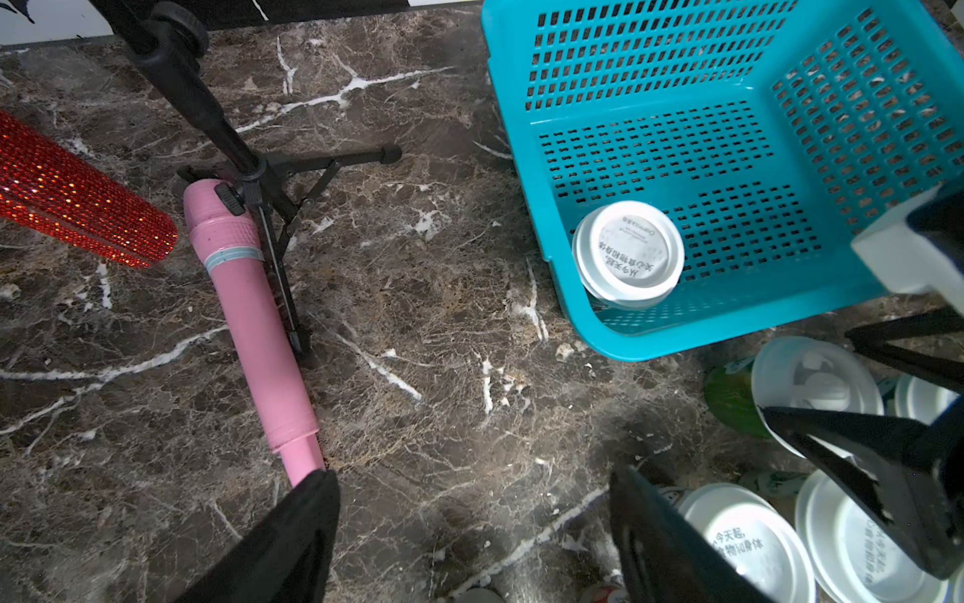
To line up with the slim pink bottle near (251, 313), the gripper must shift left.
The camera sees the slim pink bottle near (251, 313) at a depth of twenty-four centimetres.
